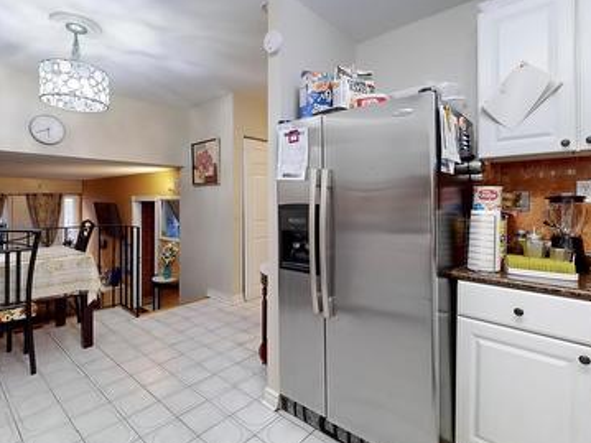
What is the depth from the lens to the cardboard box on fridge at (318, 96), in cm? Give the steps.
Edges: (311, 70), (311, 116)
Actual size parallel to the image plane ~ 24.8 cm
Size in pixels = 116 - 70 = 46 px
Focal length ~ 330 px
Depth = focal length * actual size / size in pixels = 330 * 24.8 / 46 = 177.9 cm
